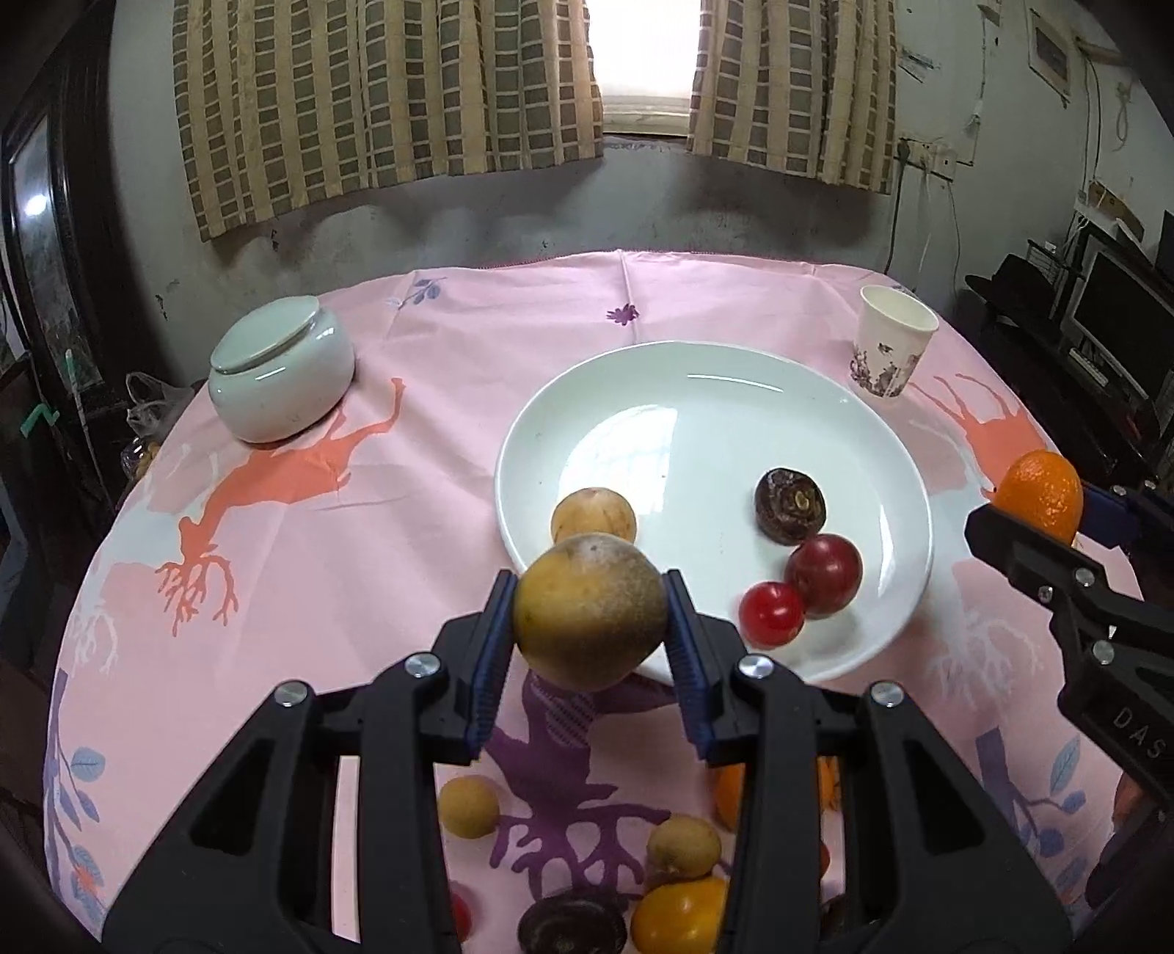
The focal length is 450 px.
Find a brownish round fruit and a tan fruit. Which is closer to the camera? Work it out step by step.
Brownish round fruit: at (588, 604), depth ≈ 9.9 cm
Tan fruit: at (467, 803), depth ≈ 13.5 cm
Compare the depths: 9.9 < 13.5
Closer: brownish round fruit
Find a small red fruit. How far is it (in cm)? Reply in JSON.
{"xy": [772, 610], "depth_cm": 17.7}
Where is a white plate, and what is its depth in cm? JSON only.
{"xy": [679, 425], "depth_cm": 29.9}
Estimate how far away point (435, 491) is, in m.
0.266
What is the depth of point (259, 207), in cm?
61.7
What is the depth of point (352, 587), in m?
0.220
